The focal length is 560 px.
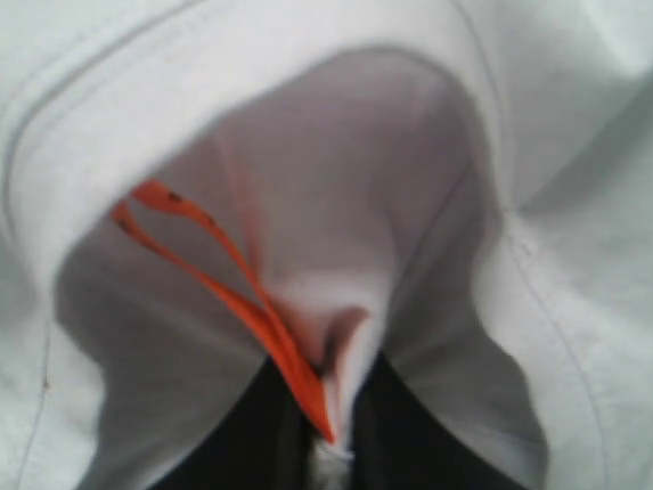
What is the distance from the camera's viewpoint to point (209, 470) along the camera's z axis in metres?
0.069

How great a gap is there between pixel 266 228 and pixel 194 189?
0.016m

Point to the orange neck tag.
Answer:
(229,293)

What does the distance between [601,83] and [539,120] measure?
0.041ft

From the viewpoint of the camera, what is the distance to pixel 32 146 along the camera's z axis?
103mm

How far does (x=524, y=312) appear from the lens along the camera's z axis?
0.120m

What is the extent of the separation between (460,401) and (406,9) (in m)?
0.082

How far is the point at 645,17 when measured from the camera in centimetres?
10.7

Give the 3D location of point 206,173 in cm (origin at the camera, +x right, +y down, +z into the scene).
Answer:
(-2.4, -1.4, 11.1)

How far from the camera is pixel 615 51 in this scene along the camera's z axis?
0.352 ft

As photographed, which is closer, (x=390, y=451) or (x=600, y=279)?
(x=390, y=451)

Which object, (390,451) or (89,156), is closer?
(390,451)

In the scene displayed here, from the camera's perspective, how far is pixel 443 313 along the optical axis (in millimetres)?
121

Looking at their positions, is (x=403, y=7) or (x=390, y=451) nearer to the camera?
(x=390, y=451)

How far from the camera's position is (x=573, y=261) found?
120 mm

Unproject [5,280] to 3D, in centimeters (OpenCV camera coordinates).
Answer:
(-6.7, 0.7, 11.7)

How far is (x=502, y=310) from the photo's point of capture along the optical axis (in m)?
0.120
